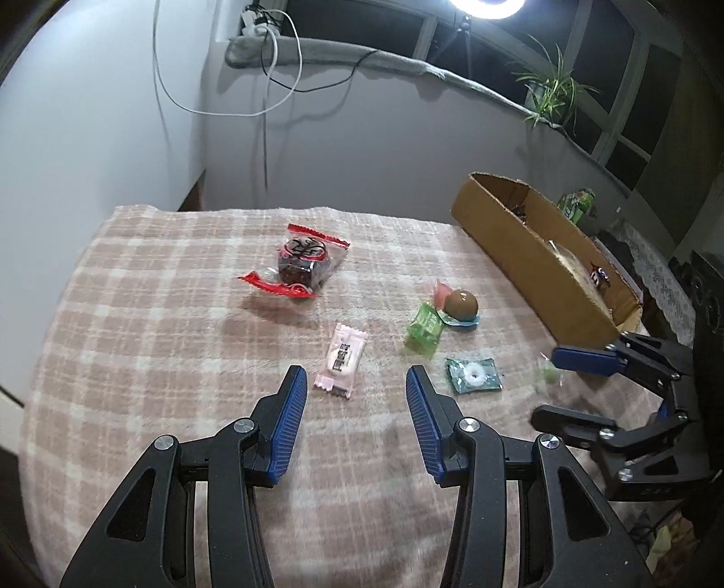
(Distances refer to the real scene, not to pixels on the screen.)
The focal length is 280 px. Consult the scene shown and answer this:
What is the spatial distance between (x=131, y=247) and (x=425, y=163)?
0.649m

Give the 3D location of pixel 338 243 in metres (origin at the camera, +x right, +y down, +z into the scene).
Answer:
(-0.015, -0.047, 0.224)

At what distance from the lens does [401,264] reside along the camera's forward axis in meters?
0.239

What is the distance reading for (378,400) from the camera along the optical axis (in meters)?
0.154

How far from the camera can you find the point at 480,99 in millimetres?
491

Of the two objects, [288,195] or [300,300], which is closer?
[300,300]

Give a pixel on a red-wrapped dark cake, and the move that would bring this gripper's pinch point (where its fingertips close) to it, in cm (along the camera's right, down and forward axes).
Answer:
[301,263], offset (-3.6, -5.9, 4.6)

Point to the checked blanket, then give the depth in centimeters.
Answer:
(136, 344), 13.4 centimeters

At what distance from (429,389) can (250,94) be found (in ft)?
2.041

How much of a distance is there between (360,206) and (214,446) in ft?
2.291

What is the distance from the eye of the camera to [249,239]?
21.6 cm

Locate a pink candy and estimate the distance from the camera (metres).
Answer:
(342, 360), 0.164 metres

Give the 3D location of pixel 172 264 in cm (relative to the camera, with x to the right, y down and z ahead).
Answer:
(-14.4, -2.8, 18.1)

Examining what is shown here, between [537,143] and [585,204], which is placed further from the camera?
[585,204]

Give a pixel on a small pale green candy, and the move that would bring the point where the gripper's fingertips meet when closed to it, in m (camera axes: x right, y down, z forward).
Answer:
(549, 372), offset (0.166, 0.027, 0.062)

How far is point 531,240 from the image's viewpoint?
0.724 ft

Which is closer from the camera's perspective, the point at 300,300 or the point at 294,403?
the point at 294,403

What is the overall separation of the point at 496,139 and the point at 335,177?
1.450 ft

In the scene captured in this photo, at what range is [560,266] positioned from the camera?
198mm

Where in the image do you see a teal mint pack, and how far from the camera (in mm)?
(474, 374), 175 mm

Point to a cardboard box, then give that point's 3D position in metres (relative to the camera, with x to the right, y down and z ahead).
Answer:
(521,244), at (0.161, -0.055, 0.236)

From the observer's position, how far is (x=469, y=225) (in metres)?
0.299

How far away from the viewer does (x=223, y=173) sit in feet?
1.840
